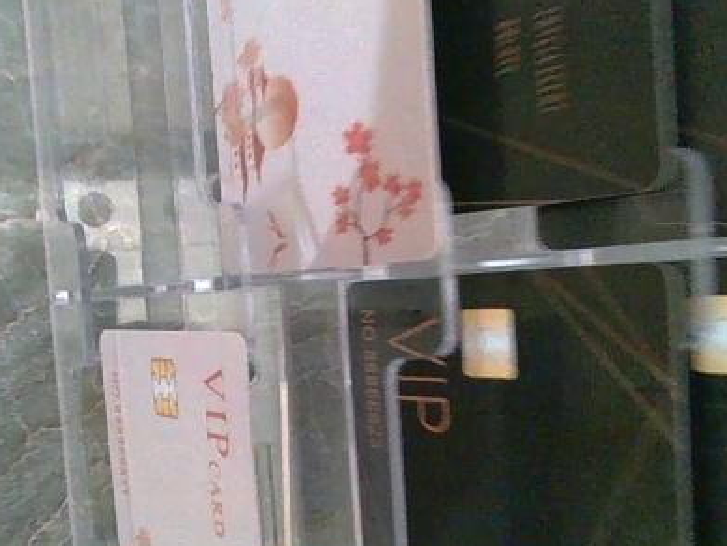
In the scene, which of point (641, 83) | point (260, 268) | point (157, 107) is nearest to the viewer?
point (641, 83)

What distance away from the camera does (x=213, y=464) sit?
129 mm

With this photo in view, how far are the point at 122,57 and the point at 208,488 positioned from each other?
0.097 meters

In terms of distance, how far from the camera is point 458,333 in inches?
4.66

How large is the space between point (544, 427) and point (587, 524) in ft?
0.049

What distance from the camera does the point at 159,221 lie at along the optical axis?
0.160m

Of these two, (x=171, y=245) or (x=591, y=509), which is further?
(x=171, y=245)

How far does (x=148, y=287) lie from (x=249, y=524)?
5.9 cm

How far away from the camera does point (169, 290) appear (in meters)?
0.153

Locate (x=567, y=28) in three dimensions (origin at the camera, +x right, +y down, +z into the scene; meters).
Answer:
(0.028, -0.034, 0.106)

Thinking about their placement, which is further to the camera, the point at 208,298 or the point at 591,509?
the point at 208,298

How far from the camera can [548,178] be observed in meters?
0.108

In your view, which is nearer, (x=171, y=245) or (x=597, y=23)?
(x=597, y=23)

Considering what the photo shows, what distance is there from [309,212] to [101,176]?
59 millimetres

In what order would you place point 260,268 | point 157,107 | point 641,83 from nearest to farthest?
1. point 641,83
2. point 260,268
3. point 157,107

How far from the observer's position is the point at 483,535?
0.384 ft

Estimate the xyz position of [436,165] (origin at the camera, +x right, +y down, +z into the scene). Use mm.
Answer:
(10, -16, 109)

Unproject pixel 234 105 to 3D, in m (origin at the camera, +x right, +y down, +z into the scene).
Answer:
(-0.025, -0.032, 0.142)

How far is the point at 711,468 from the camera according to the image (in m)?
0.105

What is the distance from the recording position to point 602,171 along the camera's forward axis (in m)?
0.103

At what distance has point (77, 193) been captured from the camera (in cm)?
15.7

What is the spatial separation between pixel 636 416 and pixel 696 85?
0.146 feet

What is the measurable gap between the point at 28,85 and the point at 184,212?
0.044m
